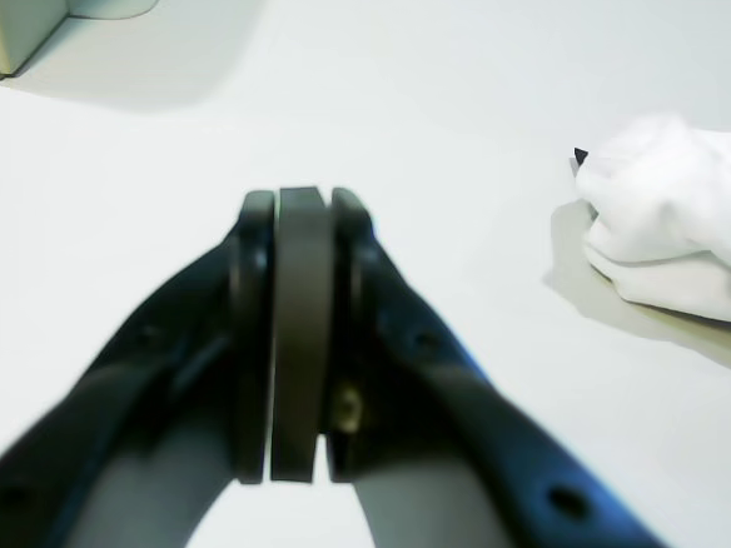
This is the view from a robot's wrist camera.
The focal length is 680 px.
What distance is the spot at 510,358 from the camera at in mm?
The spot at 510,358 sits about 308 mm away.
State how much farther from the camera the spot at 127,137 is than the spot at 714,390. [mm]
109 mm.
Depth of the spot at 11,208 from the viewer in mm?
Approximately 364 mm.
